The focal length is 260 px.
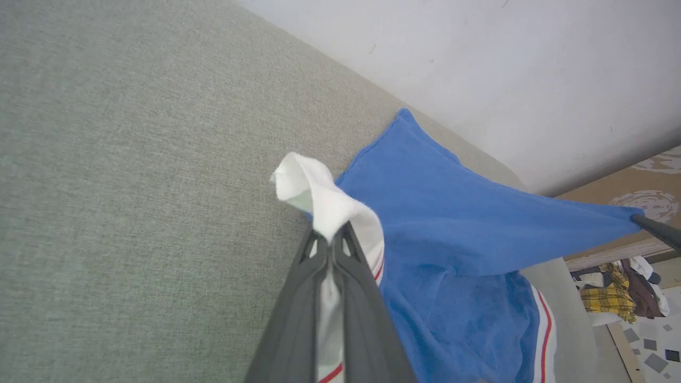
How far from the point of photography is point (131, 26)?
0.668ft

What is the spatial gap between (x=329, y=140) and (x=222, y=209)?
0.417 ft

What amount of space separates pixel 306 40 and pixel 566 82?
63.6cm

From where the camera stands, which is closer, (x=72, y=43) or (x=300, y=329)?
(x=300, y=329)

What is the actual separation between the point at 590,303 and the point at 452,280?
1424 millimetres

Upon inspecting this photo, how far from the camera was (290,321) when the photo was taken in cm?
6.2

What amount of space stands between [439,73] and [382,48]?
150mm

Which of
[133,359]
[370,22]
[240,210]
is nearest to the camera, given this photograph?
[133,359]

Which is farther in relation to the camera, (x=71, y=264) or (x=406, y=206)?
(x=406, y=206)

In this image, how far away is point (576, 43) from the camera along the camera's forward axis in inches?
21.19

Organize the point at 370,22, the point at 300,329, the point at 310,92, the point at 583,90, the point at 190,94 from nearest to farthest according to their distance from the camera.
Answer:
the point at 300,329
the point at 190,94
the point at 310,92
the point at 370,22
the point at 583,90

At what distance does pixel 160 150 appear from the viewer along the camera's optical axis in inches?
6.53

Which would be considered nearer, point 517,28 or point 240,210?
point 240,210

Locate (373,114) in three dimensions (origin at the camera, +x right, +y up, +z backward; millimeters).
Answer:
(46, 92, -349)

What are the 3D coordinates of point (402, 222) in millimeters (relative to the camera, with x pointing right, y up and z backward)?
(57, -35, -238)

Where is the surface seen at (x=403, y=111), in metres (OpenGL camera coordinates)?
(0.093, 0.104, -0.382)

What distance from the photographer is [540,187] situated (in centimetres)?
105.7

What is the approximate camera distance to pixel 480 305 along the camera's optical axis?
26.0cm

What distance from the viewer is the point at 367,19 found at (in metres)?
0.483

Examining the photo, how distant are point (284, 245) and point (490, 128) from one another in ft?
2.523

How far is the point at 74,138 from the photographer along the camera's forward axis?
0.143m

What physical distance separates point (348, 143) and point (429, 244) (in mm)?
126

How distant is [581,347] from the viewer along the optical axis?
0.420m
